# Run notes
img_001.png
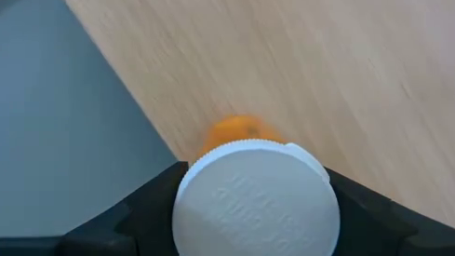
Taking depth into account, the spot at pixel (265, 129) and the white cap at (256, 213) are 2.9 inches apart.
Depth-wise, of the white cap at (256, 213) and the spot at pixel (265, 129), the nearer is the white cap at (256, 213).
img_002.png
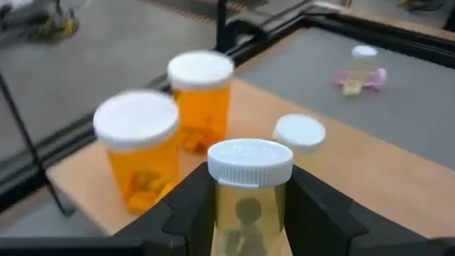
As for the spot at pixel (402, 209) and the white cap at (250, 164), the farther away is the spot at pixel (402, 209).
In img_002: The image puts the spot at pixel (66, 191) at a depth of 8.4 inches.
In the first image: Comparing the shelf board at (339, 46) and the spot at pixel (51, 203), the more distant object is the spot at pixel (51, 203).
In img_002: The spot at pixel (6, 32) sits 101.3 inches from the camera.
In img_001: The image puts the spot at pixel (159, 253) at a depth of 2.9 inches.
